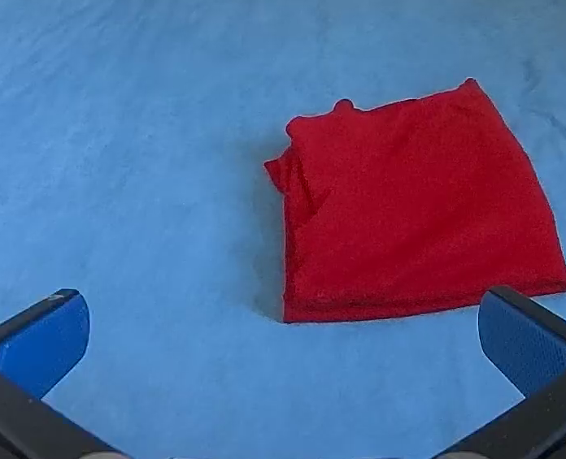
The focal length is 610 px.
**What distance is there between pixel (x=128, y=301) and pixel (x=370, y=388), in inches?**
~7.8 inches

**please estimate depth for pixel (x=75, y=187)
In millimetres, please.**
580 millimetres or so.

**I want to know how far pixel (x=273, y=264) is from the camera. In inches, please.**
18.9 inches or so.

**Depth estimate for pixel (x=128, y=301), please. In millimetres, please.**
It's 462 millimetres away.

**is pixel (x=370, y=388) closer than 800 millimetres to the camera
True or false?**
True.

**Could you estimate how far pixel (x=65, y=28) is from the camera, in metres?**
Its depth is about 0.886 metres.

